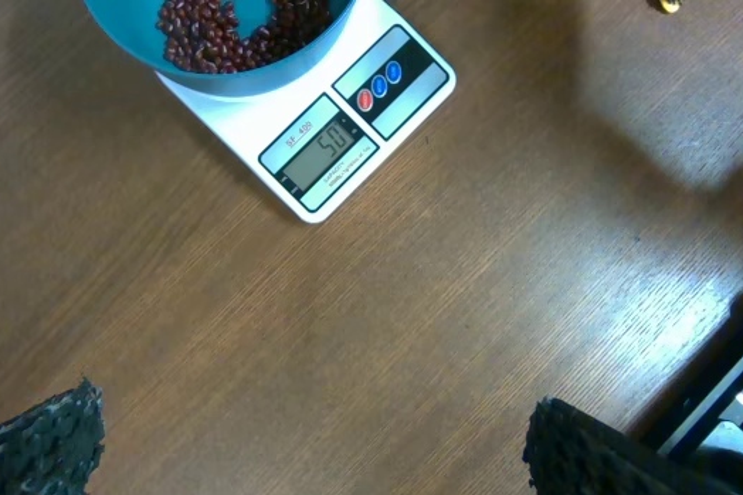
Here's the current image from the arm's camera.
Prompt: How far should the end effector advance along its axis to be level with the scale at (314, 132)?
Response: 0.257 meters

